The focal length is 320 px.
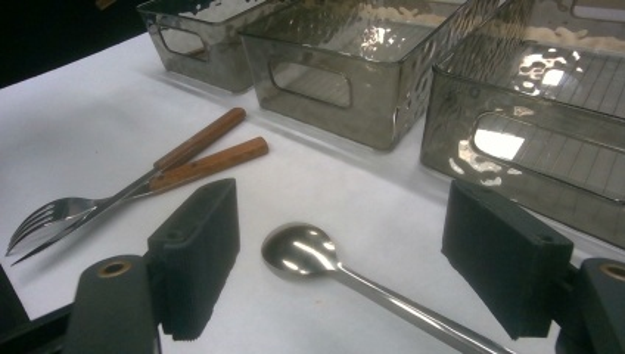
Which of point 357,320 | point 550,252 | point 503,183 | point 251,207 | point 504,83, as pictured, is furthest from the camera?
point 504,83

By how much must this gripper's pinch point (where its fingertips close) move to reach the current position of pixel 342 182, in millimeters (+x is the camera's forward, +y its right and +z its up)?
(131, 14, 3)

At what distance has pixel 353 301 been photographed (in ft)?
0.584

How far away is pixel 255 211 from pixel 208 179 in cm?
5.8

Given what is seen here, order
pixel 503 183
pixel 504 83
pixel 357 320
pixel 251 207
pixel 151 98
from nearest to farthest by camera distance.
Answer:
pixel 357 320
pixel 503 183
pixel 251 207
pixel 504 83
pixel 151 98

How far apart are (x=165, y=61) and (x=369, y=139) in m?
0.298

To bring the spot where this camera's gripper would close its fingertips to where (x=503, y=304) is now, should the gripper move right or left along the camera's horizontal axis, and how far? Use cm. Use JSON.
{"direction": "right", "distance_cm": 3.8}

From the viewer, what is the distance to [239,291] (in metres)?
0.190

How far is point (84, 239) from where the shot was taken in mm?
230

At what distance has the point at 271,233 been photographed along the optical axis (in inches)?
8.45

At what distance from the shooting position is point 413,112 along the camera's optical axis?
262mm

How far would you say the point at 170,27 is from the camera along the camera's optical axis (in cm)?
34.6

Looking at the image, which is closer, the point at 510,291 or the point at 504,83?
the point at 510,291

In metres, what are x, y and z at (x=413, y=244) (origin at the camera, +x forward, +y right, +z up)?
(0.199, 0.063, -0.042)

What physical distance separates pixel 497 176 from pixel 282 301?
0.154 meters

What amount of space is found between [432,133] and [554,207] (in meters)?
0.084

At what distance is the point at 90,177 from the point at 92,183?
1.0 centimetres

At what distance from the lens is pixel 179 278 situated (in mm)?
66

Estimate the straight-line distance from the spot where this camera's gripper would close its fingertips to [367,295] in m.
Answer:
0.093

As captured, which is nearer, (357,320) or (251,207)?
(357,320)

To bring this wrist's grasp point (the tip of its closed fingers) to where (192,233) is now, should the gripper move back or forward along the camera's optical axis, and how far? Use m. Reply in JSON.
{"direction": "back", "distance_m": 0.043}

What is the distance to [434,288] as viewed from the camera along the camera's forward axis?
0.178 meters

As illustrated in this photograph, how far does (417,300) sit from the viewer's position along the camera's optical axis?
0.175m

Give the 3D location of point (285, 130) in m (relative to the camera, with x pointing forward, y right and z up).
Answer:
(0.297, -0.025, 0.043)

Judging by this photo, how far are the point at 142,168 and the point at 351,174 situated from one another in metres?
0.184

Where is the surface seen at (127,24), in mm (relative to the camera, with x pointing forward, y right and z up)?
(602, -349, 289)
